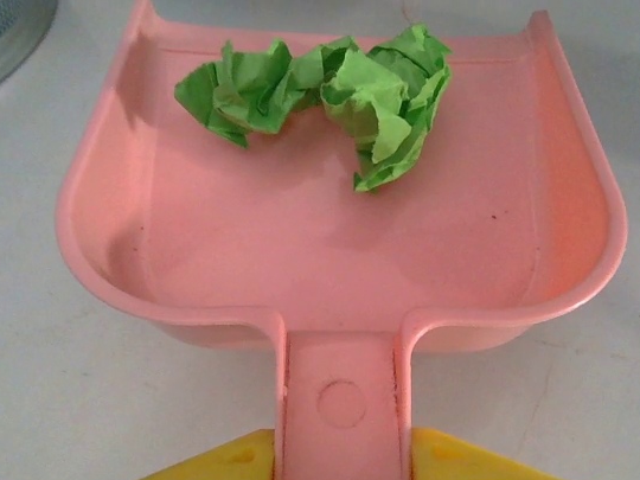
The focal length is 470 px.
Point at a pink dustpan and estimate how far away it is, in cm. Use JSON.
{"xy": [223, 243], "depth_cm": 14.1}
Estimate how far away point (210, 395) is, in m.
0.17
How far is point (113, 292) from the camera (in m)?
0.10
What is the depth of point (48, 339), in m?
0.19
